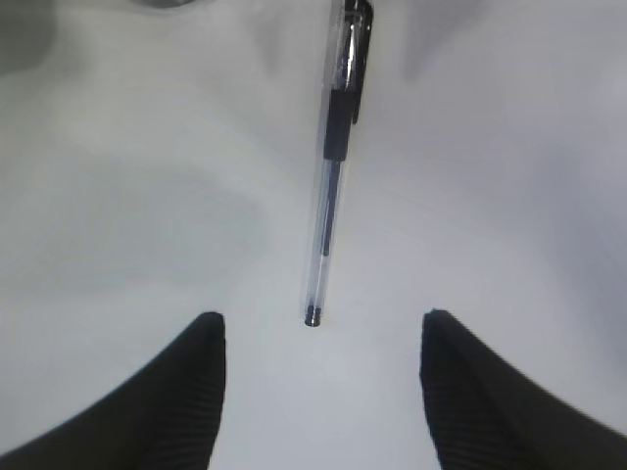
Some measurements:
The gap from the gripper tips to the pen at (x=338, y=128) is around 11.0 centimetres.
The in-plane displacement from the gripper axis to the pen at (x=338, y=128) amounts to 0.7 centimetres to the right and 3.5 centimetres up.
